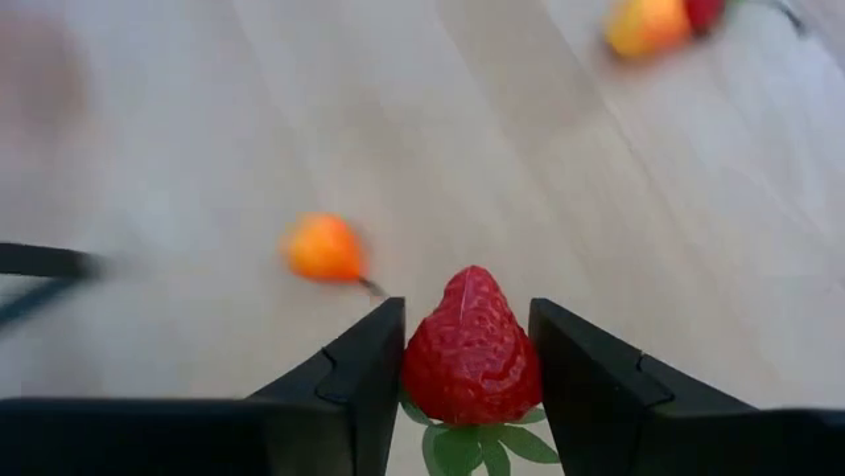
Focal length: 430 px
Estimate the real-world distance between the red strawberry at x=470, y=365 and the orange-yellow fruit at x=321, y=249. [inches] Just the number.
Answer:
4.3
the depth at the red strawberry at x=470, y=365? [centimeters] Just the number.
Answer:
8.6
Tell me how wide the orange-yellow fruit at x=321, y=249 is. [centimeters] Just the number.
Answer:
3.4
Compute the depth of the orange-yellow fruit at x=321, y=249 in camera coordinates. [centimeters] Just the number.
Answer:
17.8
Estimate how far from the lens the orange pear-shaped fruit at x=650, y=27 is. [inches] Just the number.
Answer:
7.0
